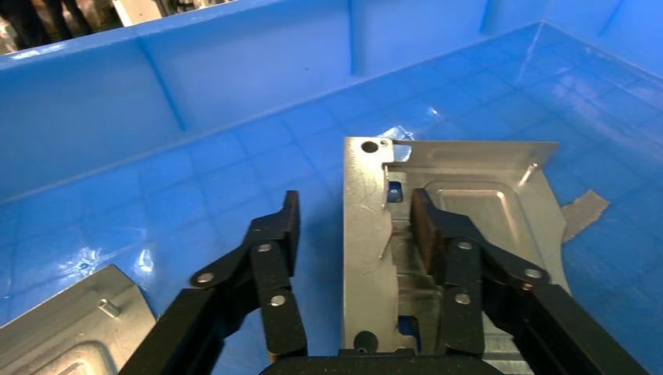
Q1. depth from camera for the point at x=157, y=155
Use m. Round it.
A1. Estimated at 0.31 m.

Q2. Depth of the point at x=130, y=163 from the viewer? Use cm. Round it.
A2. It's roughly 30 cm from the lens.

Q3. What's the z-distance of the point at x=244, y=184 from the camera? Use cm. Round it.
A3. Maybe 28 cm.

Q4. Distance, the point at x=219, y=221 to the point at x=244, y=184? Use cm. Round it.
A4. Approximately 4 cm.

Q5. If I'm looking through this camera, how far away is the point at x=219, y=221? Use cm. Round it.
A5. Roughly 26 cm from the viewpoint.

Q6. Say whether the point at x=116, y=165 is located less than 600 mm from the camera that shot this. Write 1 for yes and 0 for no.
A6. 1

